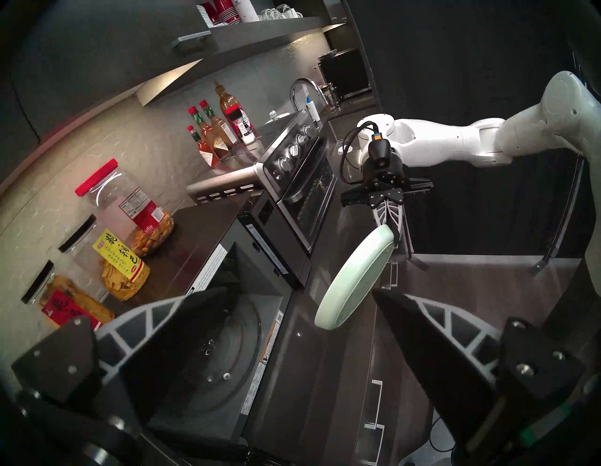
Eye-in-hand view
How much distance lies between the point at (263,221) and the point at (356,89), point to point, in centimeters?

Best guess: 183.8 cm.

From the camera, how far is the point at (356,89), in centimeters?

I'd say 181.2 cm.

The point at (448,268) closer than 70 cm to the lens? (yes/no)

no

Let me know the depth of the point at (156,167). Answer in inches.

26.9 in, roughly.

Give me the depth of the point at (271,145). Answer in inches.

Depth: 23.5 in.

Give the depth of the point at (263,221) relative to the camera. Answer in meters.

I'd say 0.512 m.

